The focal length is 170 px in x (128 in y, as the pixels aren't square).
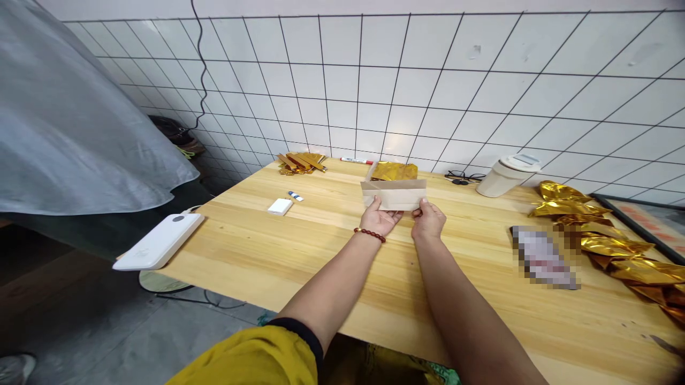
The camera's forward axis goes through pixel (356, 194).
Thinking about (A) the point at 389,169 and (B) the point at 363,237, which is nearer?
(B) the point at 363,237

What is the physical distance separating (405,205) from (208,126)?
954 mm

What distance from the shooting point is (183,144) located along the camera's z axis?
80.7 cm

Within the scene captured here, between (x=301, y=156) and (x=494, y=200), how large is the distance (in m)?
0.706

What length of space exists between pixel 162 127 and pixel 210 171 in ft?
1.179

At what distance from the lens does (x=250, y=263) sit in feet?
1.094

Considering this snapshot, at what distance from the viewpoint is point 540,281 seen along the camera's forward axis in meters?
0.330

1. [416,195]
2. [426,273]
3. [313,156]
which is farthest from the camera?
[313,156]

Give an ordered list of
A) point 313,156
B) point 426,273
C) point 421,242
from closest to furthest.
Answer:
point 426,273
point 421,242
point 313,156

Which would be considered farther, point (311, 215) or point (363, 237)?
point (311, 215)

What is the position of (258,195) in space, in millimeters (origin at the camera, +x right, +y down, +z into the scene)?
(-279, 4, 482)

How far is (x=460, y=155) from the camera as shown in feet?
1.821

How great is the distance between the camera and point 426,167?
62.9 centimetres

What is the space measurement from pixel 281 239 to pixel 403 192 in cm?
31.0

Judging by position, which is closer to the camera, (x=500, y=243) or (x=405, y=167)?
(x=500, y=243)

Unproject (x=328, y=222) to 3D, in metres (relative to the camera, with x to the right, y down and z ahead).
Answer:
(-0.069, 0.091, 0.414)

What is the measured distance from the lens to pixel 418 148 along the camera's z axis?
572mm

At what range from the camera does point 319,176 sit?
1.924 feet

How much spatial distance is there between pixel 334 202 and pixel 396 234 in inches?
7.83

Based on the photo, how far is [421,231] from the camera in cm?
34.8

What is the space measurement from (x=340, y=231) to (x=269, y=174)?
380mm

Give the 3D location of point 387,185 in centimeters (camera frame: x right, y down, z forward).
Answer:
(7.1, -2.6, 39.3)

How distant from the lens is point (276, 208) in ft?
1.404
